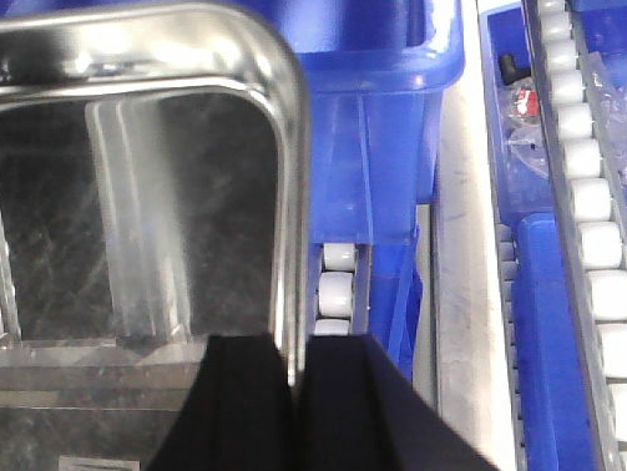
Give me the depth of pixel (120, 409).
21.0cm
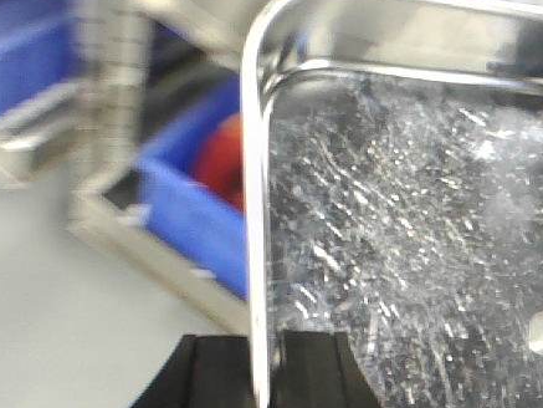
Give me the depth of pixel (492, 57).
20.6cm
